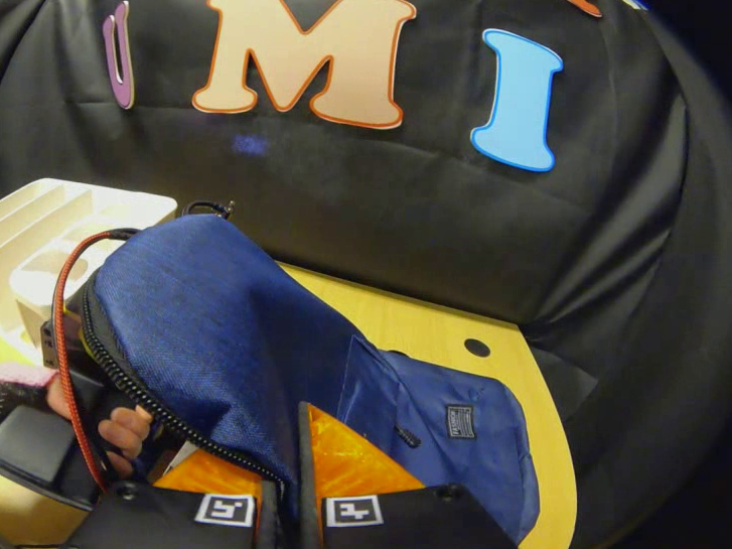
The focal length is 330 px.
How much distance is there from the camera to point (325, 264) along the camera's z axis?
0.626 m

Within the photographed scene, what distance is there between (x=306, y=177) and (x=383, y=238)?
18.1cm

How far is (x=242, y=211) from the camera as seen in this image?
0.583 m

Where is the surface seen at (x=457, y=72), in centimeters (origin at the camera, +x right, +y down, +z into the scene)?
(17.0, -35.8, 41.0)

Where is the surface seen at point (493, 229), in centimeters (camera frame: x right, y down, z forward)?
(23.2, -8.8, 54.3)

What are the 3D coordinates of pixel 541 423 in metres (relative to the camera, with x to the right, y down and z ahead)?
(0.291, 0.257, 0.405)

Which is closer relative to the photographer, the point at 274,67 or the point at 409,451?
the point at 409,451

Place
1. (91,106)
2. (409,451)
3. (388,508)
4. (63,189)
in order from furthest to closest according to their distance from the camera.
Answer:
(91,106) → (63,189) → (409,451) → (388,508)

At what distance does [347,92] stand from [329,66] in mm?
58

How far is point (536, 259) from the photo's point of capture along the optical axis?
56.1 centimetres

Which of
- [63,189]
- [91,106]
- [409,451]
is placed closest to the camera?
[409,451]

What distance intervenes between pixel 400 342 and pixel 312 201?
31.2 centimetres

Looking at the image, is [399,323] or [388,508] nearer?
[388,508]

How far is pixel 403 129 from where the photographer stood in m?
0.471

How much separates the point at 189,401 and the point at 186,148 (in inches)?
24.03

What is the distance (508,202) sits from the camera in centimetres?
51.5

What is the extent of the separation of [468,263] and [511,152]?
0.239 metres

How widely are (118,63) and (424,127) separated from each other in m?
0.600

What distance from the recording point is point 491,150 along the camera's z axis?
472 millimetres

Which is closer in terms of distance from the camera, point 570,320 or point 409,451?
point 409,451

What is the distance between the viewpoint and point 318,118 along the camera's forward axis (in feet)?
1.542

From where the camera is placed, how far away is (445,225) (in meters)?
0.550

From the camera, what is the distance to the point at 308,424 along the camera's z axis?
0.384 feet
